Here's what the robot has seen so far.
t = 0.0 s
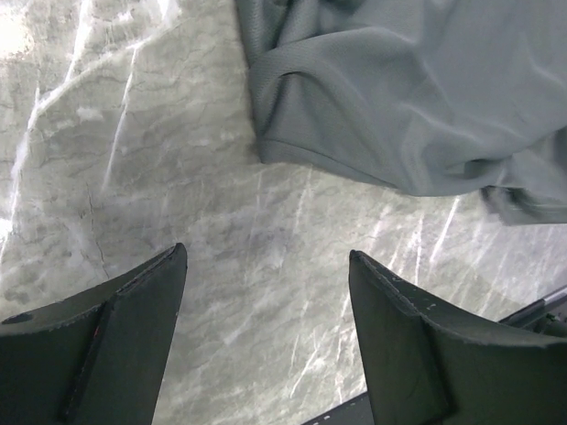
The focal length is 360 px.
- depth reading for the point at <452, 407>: 64 millimetres
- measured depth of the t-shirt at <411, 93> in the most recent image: 234 millimetres
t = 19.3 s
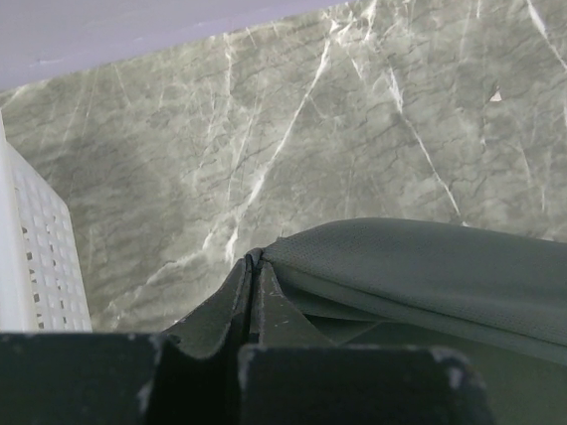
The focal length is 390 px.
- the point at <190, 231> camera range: 247 millimetres
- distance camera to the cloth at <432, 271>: 223 millimetres
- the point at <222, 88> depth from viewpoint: 268 millimetres
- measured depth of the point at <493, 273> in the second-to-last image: 367 millimetres
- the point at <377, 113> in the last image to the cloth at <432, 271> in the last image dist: 104 millimetres
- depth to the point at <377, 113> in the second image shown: 251 millimetres
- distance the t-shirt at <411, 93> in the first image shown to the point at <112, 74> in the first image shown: 179 millimetres
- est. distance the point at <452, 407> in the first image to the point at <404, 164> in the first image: 179 millimetres
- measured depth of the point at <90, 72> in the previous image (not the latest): 136 millimetres
